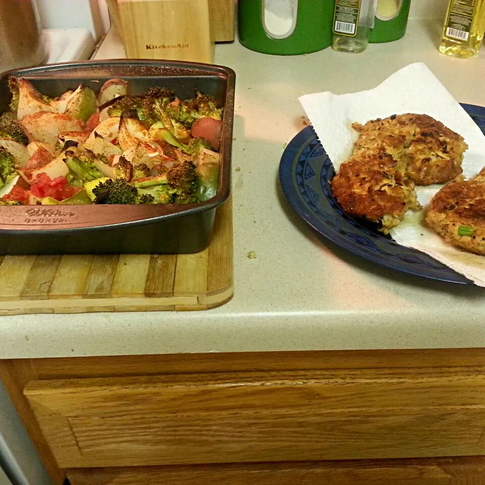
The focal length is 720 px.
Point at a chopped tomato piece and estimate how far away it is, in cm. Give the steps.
Location: (52, 187)
Edge pixels: (30, 184), (80, 189)
Size in pixels = √((80 - 30)² + (189 - 184)²) = 50 px
Physical size ≈ 4.3 cm
Depth = focal length · physical size / size in pixels = 720 · 4.3 / 50 = 61.9 cm
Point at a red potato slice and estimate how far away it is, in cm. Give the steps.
Location: (48, 126)
Edge pixels: (23, 127), (81, 125)
Size in pixels = √((81 - 23)² + (127 - 125)²) = 58 px
Physical size ≈ 5.4 cm
Depth = focal length · physical size / size in pixels = 720 · 5.4 / 58 = 67.0 cm
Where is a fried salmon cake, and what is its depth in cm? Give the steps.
Location: (416, 145)
Edge pixels: (353, 124), (461, 161)
Size in pixels = √((461 - 353)² + (161 - 124)²) = 114 px
Physical size ≈ 11.3 cm
Depth = focal length · physical size / size in pixels = 720 · 11.3 / 114 = 71.4 cm
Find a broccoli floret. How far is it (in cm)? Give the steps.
Location: (172, 185)
Edge pixels: (138, 190), (197, 180)
Size in pixels = √((197 - 138)² + (190 - 180)²) = 60 px
Physical size ≈ 5.1 cm
Depth = focal length · physical size / size in pixels = 720 · 5.1 / 60 = 61.2 cm
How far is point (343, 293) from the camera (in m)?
0.59
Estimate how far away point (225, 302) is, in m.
0.59
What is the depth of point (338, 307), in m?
0.58
